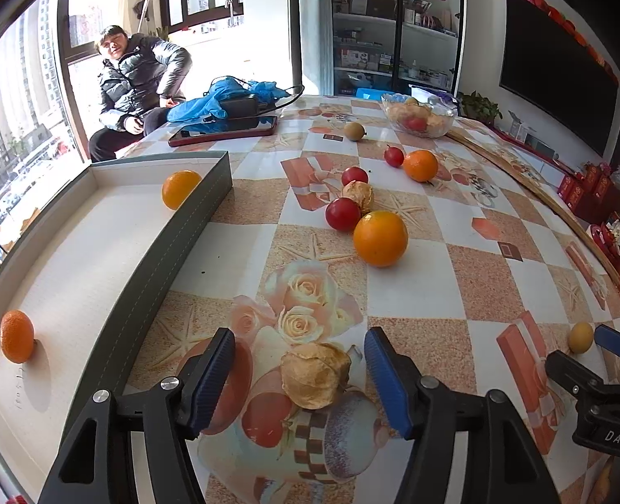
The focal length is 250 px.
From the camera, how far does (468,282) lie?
147mm

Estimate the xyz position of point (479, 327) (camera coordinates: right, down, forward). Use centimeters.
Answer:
(10.4, 4.3, 12.3)

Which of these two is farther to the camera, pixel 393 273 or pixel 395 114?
pixel 395 114

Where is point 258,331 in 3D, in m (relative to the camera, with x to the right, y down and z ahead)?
(-0.026, 0.040, 0.123)

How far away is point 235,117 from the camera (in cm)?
36.2

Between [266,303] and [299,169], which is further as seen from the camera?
[299,169]

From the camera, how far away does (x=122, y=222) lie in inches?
7.16

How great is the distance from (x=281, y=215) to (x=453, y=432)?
171mm

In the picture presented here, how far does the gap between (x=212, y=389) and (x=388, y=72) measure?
194.8 cm

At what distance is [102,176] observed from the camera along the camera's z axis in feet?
0.719

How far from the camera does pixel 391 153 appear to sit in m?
0.246

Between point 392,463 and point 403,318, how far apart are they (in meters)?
0.077

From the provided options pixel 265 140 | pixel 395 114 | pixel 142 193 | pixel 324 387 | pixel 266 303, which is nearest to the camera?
pixel 324 387

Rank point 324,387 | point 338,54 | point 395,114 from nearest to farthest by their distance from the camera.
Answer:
point 324,387
point 395,114
point 338,54

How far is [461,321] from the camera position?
0.415 ft

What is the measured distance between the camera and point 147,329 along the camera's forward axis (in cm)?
11.7

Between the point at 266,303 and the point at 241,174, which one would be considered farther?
the point at 241,174

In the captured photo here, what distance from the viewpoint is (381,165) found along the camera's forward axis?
9.95 inches

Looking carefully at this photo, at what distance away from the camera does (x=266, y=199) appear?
203 millimetres

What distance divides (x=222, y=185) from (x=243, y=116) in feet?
0.793

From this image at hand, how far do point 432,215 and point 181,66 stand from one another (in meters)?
1.292

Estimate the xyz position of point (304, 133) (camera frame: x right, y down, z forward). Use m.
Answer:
(-0.007, -0.157, 0.311)

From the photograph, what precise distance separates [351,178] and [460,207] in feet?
0.362
